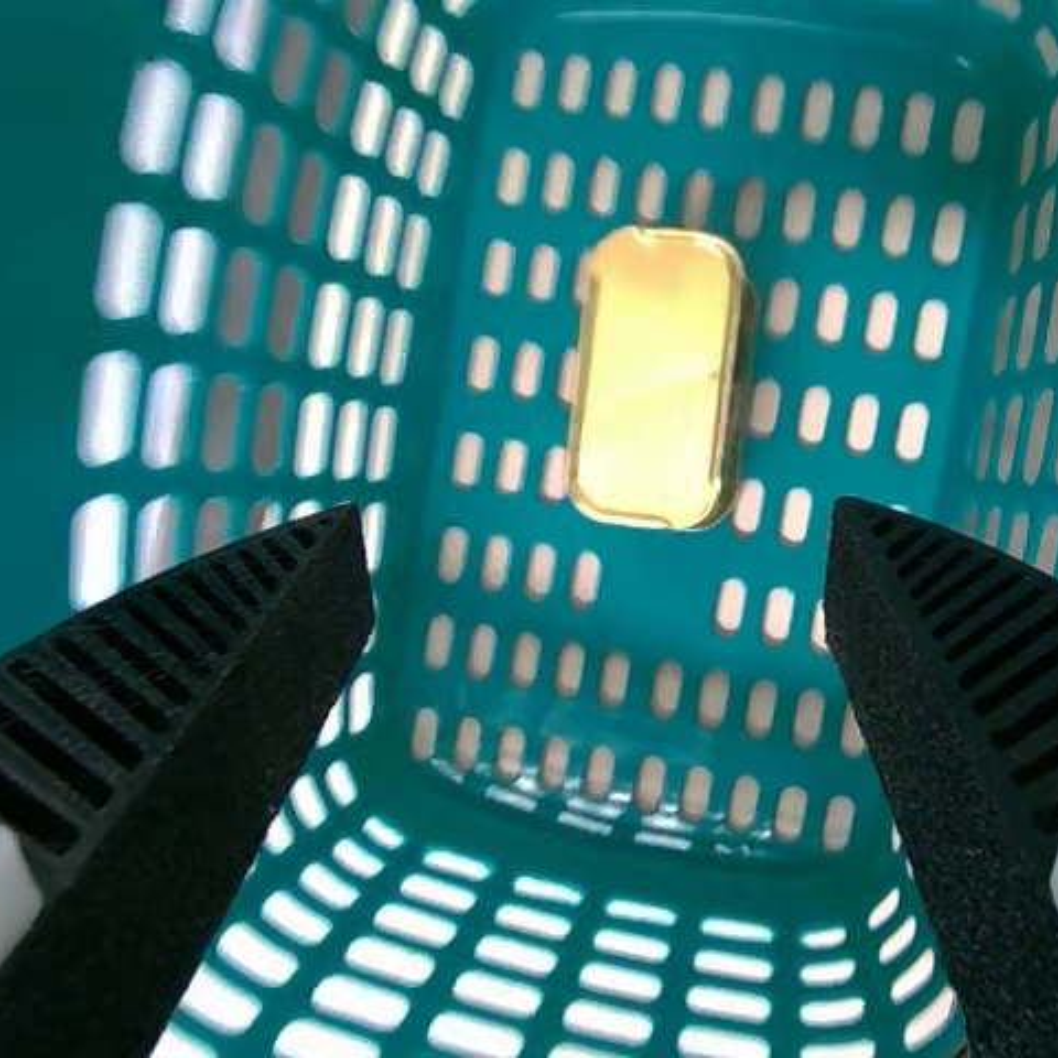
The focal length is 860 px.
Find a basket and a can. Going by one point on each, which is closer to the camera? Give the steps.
Basket: pixel (673, 880), depth ~ 31.5 cm
Can: pixel (655, 382), depth ~ 27.7 cm
Compare the depths: 27.7 < 31.5
Closer to the camera: can
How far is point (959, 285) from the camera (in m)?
0.31
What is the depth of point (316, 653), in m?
0.12
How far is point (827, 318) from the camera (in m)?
0.32
